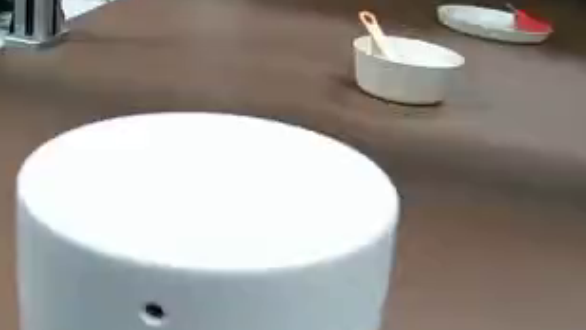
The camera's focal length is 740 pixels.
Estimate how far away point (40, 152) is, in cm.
11.1
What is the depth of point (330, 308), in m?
0.092
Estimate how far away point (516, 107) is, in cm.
80.4
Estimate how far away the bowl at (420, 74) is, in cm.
76.1
